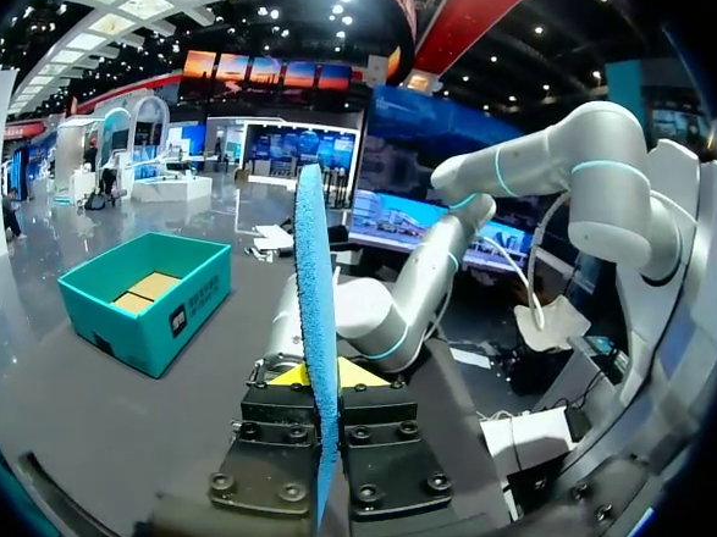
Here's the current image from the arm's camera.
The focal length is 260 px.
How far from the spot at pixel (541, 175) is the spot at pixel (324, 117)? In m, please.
6.375 m
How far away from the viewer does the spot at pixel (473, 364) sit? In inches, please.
66.3 in
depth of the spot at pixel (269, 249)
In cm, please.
306.2 cm
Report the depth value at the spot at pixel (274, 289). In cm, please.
74.4 cm
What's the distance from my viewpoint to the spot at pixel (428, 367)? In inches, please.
21.4 in
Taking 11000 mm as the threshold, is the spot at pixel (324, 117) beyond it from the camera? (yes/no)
No
